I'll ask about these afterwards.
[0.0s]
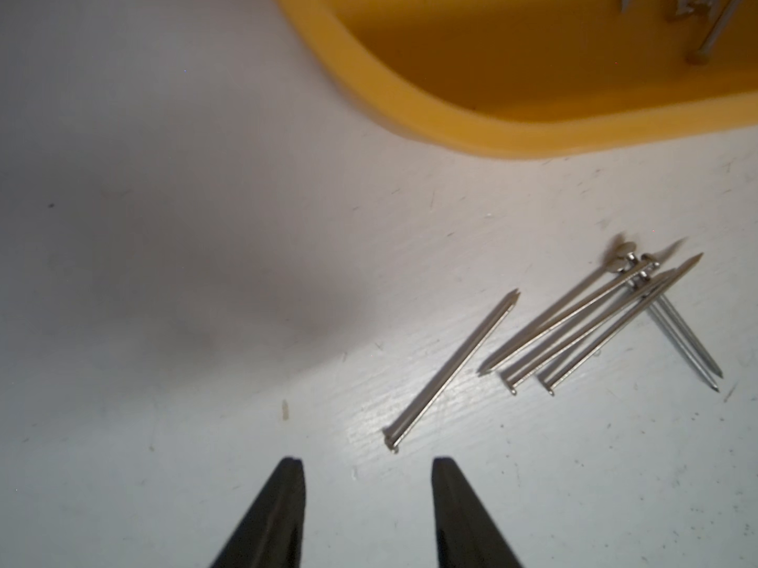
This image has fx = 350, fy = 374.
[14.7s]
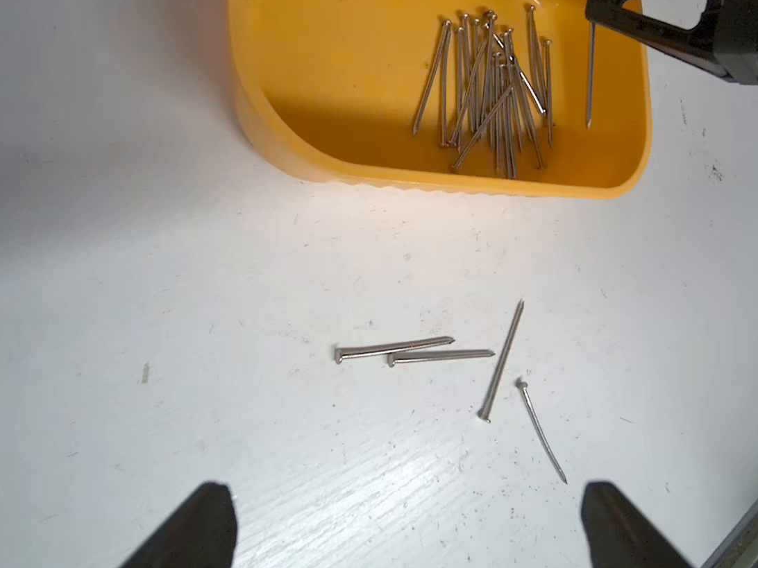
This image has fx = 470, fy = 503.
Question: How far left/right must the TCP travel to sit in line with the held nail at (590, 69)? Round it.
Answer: Right: 11 centimetres

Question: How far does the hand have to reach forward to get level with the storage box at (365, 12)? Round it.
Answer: Approximately 23 centimetres

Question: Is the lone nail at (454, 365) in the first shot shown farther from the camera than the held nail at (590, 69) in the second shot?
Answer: No

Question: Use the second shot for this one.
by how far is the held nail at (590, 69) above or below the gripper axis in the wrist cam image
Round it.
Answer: Up: 4 centimetres

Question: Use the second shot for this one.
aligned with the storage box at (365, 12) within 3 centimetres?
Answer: No

